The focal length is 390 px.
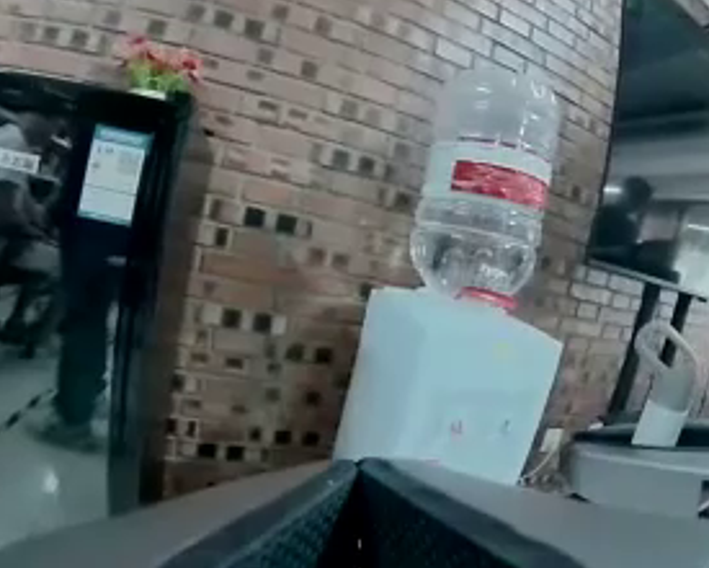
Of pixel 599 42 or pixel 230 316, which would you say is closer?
pixel 230 316

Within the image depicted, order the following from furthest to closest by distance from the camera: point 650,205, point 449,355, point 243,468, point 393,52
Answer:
point 243,468 > point 393,52 > point 650,205 > point 449,355

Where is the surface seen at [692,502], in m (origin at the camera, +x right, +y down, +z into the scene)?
(0.146, 0.098, 0.128)

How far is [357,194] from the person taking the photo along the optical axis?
3.231 ft

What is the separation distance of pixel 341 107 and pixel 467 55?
1.393 ft

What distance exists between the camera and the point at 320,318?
3.354 ft

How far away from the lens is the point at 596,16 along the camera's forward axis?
1.12 m

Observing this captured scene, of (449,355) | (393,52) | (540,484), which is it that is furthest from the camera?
(540,484)

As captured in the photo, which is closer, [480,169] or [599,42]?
[480,169]

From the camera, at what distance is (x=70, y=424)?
0.47m

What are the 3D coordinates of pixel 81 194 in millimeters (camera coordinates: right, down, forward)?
(-342, -107, 427)

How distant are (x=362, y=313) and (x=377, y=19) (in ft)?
2.60

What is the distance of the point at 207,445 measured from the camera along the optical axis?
1.01 m

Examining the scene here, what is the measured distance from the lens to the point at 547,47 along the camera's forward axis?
3.540 ft

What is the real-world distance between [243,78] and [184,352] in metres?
0.69

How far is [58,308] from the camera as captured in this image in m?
0.44

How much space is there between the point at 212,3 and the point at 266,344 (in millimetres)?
861

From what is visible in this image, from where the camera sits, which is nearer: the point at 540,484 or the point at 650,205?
the point at 650,205

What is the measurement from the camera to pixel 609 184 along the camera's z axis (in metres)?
0.72

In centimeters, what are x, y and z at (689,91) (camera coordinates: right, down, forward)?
(86.8, -48.7, 75.5)

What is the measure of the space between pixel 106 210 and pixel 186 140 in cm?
13.5

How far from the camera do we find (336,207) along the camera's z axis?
0.98 m

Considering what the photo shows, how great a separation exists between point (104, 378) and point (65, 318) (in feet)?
0.31
